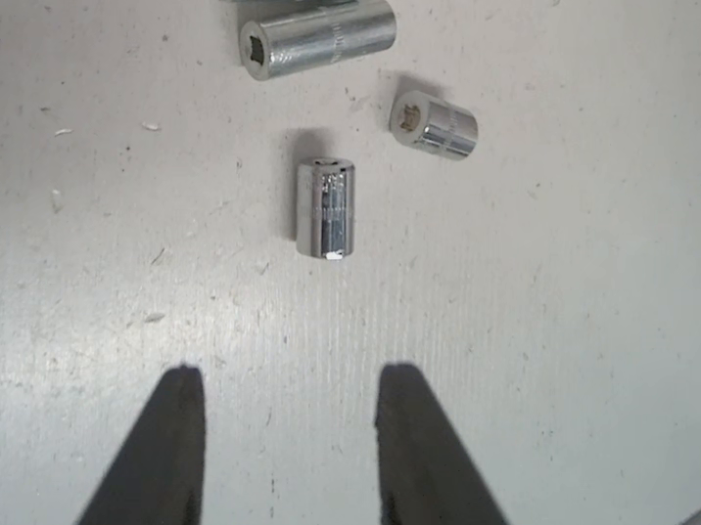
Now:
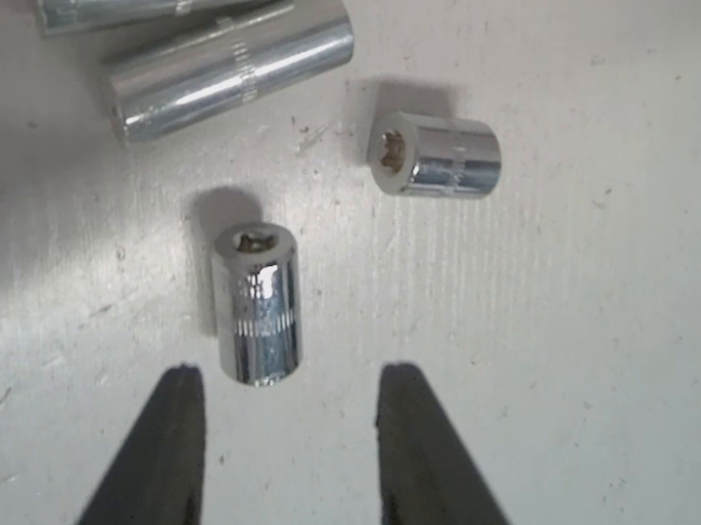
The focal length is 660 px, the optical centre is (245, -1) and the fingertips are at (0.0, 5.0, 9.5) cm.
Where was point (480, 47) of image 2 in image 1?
[458, 62]
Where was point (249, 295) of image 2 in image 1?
[325, 190]
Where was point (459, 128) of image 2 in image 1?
[453, 108]
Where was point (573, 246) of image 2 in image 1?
[515, 222]
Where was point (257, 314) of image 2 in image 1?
[330, 204]
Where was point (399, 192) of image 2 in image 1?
[412, 144]
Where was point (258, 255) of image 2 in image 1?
[331, 166]
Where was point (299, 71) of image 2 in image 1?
[364, 48]
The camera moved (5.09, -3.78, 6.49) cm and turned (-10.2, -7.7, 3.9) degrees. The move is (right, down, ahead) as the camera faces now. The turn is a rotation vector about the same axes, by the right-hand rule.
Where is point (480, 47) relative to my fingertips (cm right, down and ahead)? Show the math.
Match in image 1: (458, 62)
Lens distortion: small
With the camera's turn undone = (458, 62) rotated by (10.2, 7.7, -3.9) degrees = (561, -74)
Parallax in y = -74 - 47 = -121 px
Pixels from centre = -74 - (-1) = -73 px
Depth = (focal length * move down - pixels from centre * move ahead) / parallax = (660 * (-3.78) - (-73) * 6.49) / (-121) = (-2494.8 - (-473.77)) / (-121) = -2021.03 / (-121) = 16.7 cm
Right of the camera = (x - centre x) * depth / focal length = (480 - 245) * 16.7 / 660 = 5.9 cm
Down from the camera = (y - centre y) * depth / focal length = (47 - (-1)) * 16.7 / 660 = 1.2 cm
From the fingertips = (right, down, depth) - fingertips = (5.9, 1.2, 16.7) - (0.0, 5.0, 9.5) = (5.9, -3.8, 7.2) cm
Is that point where the fingertips would close? no
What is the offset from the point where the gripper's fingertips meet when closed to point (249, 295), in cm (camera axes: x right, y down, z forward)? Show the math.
Match in image 1: (325, 190)
Lens distortion: small
With the camera's turn undone = (325, 190) rotated by (10.2, 7.7, -3.9) degrees = (422, 62)
Parallax in y = 62 - 295 = -233 px
Pixels from centre = 62 - (-1) = 63 px
Depth = (focal length * move down - pixels from centre * move ahead) / parallax = (660 * (-3.78) - 63 * 6.49) / (-233) = (-2494.8 - 408.87) / (-233) = -2903.67 / (-233) = 12.5 cm
Right of the camera ~ 0.0 cm
Down from the camera ~ 5.2 cm
From the fingertips = (right, down, depth) - fingertips = (0.0, 5.2, 12.5) - (0.0, 5.0, 9.5) = (0.0, 0.2, 3.0) cm
Is that point where the fingertips would close? no
